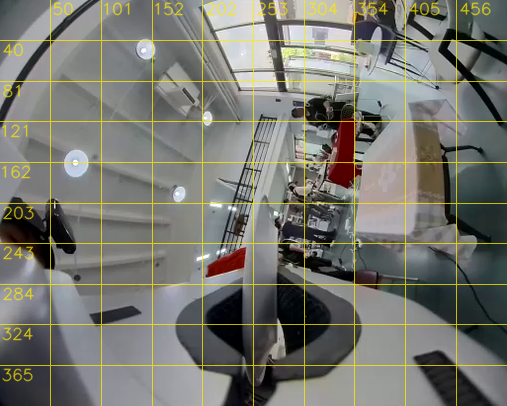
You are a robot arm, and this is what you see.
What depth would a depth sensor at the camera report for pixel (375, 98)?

1.99 meters

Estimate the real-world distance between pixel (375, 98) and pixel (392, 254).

2.95 meters

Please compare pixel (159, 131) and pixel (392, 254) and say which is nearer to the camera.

pixel (392, 254)

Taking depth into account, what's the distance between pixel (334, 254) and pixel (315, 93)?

5.31 meters

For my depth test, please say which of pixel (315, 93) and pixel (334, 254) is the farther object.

pixel (315, 93)

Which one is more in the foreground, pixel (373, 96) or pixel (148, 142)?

pixel (373, 96)

